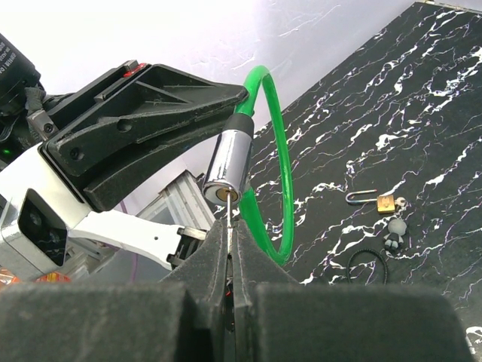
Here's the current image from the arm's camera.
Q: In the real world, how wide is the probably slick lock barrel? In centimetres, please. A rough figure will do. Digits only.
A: 2
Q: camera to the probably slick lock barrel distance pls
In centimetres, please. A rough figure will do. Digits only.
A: 16
